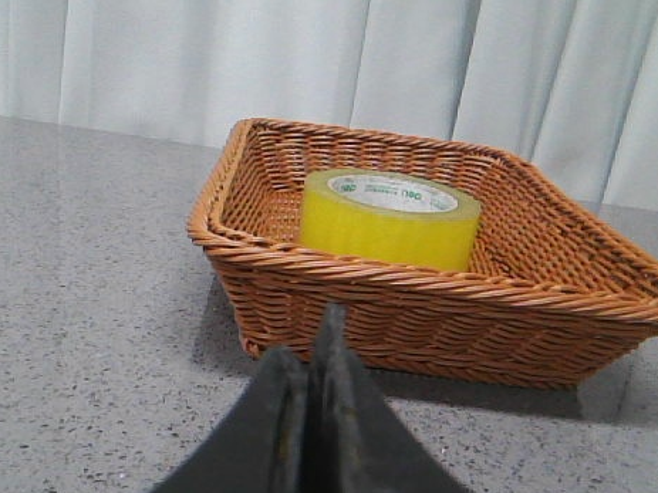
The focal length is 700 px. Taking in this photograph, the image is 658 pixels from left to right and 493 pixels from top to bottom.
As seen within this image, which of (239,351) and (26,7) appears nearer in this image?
(239,351)

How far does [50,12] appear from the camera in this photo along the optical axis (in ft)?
2.367

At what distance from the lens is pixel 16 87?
75.1cm

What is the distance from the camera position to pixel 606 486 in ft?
0.957

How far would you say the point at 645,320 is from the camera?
0.306 metres

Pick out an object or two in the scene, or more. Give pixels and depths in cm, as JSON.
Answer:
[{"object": "tape", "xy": [390, 218], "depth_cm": 38.5}]

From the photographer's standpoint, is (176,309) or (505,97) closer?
(176,309)

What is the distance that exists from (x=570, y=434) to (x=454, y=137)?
49.8 centimetres

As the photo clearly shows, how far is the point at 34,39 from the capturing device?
0.732m

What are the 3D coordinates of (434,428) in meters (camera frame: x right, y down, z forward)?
(0.047, 0.081, 0.311)

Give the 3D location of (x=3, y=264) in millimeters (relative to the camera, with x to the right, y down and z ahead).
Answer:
(-188, 11, 402)

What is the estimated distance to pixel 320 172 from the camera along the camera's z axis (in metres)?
0.457

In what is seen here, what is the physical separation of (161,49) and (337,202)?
43.4 centimetres

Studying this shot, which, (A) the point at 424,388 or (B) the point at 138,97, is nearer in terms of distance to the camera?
(A) the point at 424,388

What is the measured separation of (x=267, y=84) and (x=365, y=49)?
0.113 metres

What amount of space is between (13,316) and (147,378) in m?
0.086

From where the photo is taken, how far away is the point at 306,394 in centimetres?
10.8

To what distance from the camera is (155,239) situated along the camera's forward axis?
480 millimetres
